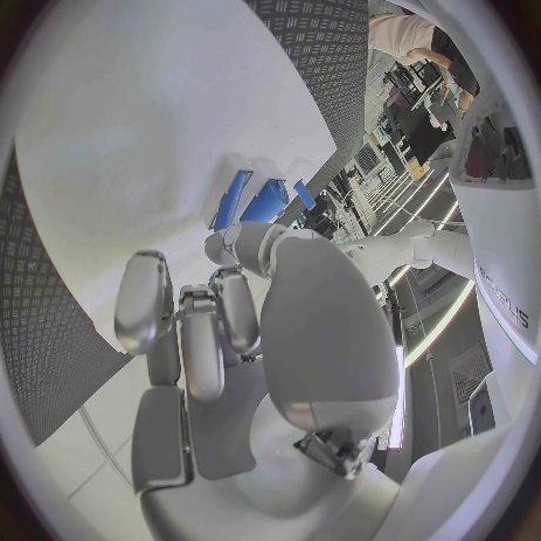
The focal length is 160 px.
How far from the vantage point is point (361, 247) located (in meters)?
0.368

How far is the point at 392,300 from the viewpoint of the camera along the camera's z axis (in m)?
0.660

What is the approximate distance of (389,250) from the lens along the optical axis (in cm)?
34.8

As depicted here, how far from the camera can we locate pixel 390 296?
668 millimetres

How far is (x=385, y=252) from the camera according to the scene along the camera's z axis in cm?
35.1
